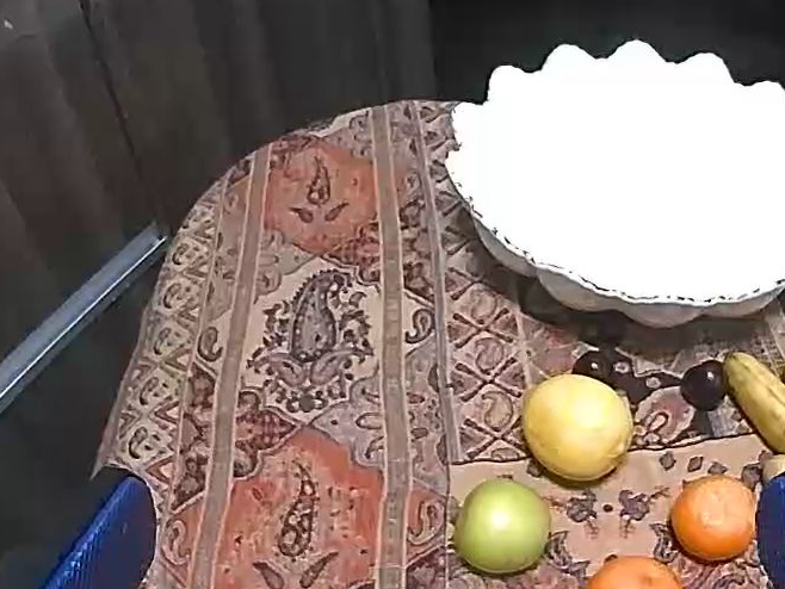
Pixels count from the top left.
Q: Plotting raw top-origin pixel (x, y) centers on a standard y-up chart, which point sits nearer the chart's bottom, the yellow round fruit @ (580, 421) or the green fruit @ (500, 534)? Return JSON.
A: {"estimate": "the yellow round fruit"}
Q: Imagine wiping the image blank with a sideways stroke beginning at the right border. Does the white scalloped bowl @ (666, 194) vanish ahead of the centre point? Return JSON.
A: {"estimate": "yes"}
